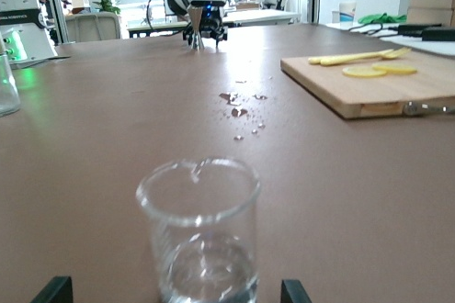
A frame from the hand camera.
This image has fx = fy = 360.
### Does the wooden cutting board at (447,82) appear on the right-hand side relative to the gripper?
yes

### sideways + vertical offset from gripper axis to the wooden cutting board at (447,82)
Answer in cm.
In the end effector's frame, pointing the fingers straight at the wooden cutting board at (447,82) calls for a shift of 30.4 centimetres to the right and 11.8 centimetres up.

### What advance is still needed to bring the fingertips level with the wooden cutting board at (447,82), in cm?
For the fingertips to be even with the wooden cutting board at (447,82), the arm must advance 27.0 centimetres.

